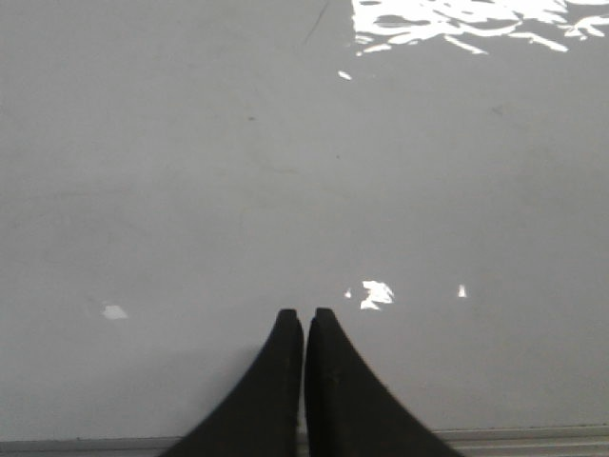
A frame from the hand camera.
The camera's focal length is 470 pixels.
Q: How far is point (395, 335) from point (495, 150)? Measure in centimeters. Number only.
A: 7.0
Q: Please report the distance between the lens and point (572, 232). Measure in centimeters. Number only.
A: 15.3
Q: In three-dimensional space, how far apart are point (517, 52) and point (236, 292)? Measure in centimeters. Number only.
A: 12.8
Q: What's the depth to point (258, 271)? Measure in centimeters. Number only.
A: 15.9
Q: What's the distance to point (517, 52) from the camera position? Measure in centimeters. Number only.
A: 16.5
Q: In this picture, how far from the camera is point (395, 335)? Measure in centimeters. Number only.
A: 15.5
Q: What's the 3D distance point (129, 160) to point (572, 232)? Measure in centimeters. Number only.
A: 15.0
